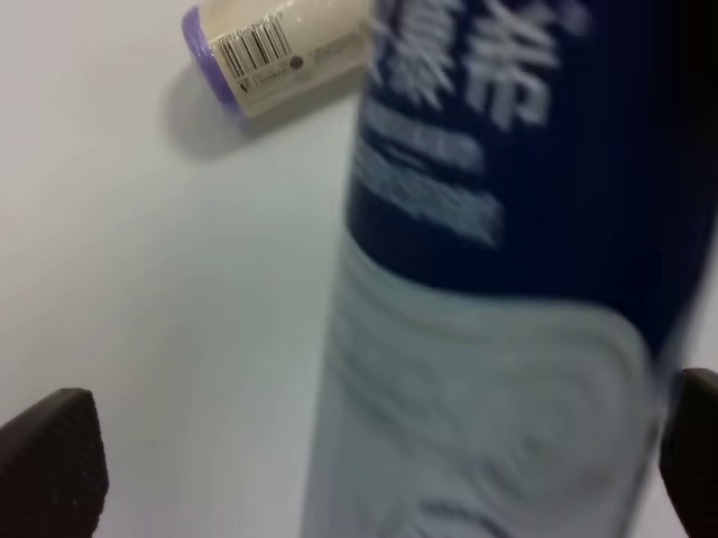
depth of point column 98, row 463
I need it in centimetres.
Depth: 11.9 centimetres.
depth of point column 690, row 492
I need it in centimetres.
Depth: 11.2 centimetres.
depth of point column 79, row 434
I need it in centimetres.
Depth: 11.0 centimetres.
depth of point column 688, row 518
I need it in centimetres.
Depth: 11.4 centimetres.
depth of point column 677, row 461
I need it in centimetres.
Depth: 11.7 centimetres.
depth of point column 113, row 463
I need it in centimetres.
Depth: 27.6 centimetres.
